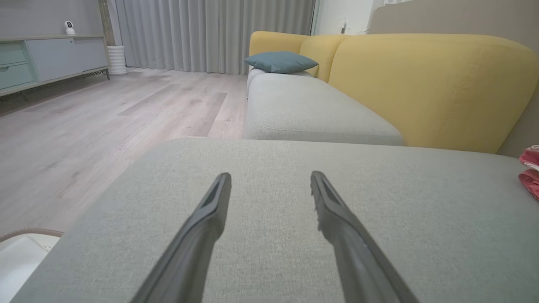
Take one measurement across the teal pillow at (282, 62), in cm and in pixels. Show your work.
True size ≈ 61.2 cm
Edge pixels: (246, 62), (316, 62)
Size in the image = 316 - 246 = 70 px
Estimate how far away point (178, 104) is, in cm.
185.3
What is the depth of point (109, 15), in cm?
250.7
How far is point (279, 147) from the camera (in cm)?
46.3
